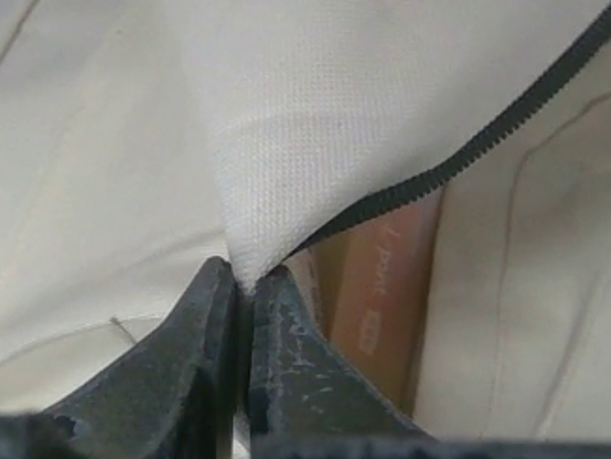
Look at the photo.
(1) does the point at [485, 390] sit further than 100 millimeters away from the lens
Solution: Yes.
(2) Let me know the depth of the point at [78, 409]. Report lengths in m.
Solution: 0.080 meters.
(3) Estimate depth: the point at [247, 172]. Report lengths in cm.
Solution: 13.4 centimeters.
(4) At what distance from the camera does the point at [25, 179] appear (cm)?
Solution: 29.2 centimeters.
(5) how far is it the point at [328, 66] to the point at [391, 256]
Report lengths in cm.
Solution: 10.3 centimeters.
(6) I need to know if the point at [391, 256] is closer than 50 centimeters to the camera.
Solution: Yes.
